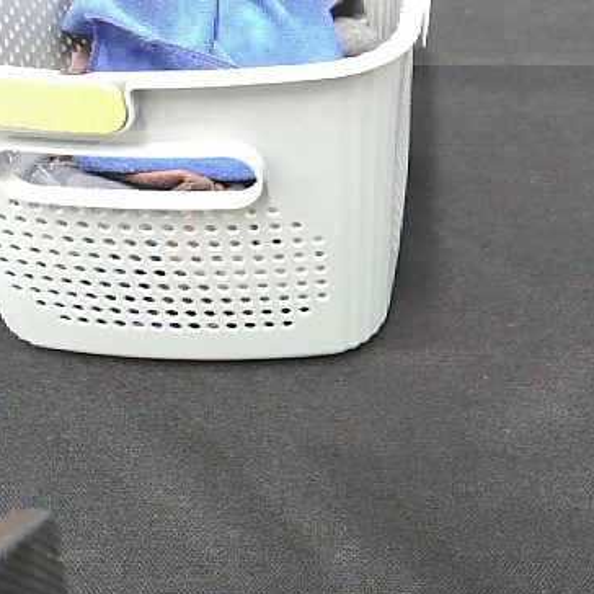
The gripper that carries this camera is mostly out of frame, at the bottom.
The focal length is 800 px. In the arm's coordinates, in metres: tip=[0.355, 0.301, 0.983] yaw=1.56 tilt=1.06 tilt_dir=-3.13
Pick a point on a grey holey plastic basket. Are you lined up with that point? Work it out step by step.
Grey holey plastic basket: at (193, 270)
Where the gripper would land if lowered vertically: below the picture
Gap right in the picture ~ -0.097 m
Gap up in the picture ~ 0.240 m
Picture right, in the arm's axes = (cos(yaw), sin(yaw)) = (cos(1.56), sin(1.56)) = (0.011, 1.000)
Picture up, in the arm's axes = (-sin(yaw), cos(yaw)) = (-1.000, 0.011)
Move = gap right * picture right + gap up * picture up = -0.097 * (0.011, 1.000) + 0.240 * (-1.000, 0.011) = (-0.241, -0.094) m
Goal = tip + move = (0.355, 0.301) + (-0.241, -0.094) = (0.114, 0.207) m
Length of the move = sqrt((-0.241)**2 + (-0.094)**2) = 0.259 m
Lined up (within 0.02 m)? 0.259 >= 0.02, so no
